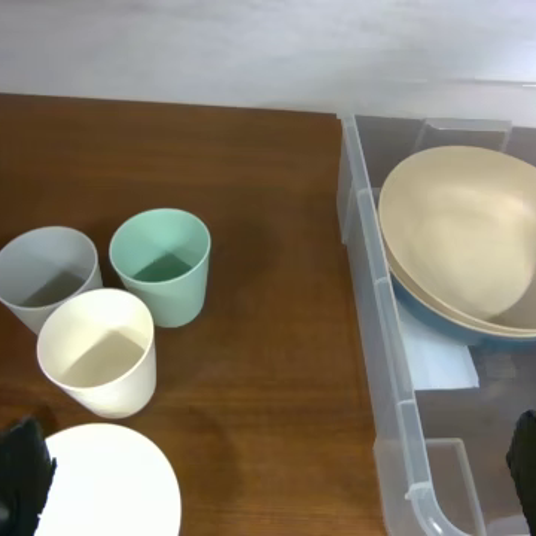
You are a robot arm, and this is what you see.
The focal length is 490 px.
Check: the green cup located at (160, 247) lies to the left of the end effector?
yes
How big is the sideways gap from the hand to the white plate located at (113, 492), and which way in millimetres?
The horizontal offset in the image from the tool tip to the white plate located at (113, 492) is 119 mm to the left.
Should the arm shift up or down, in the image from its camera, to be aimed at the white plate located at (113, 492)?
As shown by the wrist cam, the gripper reaches the white plate located at (113, 492) in aim by moving down.
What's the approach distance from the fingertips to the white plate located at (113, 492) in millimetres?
Measured along the approach axis, the fingertips are short of the white plate located at (113, 492) by 161 mm.
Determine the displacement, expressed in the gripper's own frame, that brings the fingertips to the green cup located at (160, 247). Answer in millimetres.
The TCP reaches the green cup located at (160, 247) after a tool-frame translation of 108 mm to the left, 96 mm down and 314 mm forward.
